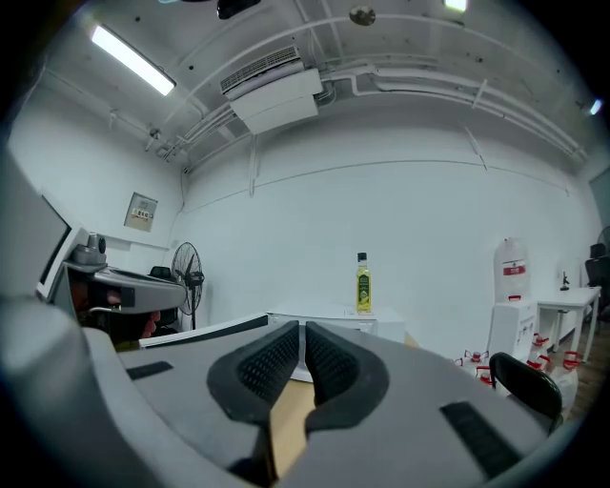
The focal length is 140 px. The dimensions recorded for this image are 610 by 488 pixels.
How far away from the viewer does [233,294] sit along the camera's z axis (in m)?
1.349

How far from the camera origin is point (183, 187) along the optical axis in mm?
2019

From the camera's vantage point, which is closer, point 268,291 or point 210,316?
point 268,291

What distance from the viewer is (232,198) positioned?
62.92 inches

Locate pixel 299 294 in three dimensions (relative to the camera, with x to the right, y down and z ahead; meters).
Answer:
(-0.040, 0.373, 1.128)

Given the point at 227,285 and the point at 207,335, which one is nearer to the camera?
the point at 207,335

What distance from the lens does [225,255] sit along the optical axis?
4.796ft

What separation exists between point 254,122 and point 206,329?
1947mm

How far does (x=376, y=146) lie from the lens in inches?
45.79

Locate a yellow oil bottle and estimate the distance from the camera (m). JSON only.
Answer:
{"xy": [362, 283], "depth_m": 0.471}

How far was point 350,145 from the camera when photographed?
1254 millimetres

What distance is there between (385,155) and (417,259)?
0.984m

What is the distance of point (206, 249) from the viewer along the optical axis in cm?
159.6

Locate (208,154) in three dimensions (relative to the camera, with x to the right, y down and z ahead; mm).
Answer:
(-1571, -1532, 1844)

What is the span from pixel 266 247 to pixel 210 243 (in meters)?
0.855

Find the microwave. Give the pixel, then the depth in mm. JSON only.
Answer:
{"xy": [334, 314], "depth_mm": 437}

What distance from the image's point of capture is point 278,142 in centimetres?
157.9

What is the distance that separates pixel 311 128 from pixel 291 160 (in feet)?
1.859

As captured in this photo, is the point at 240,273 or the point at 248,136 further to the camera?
the point at 248,136
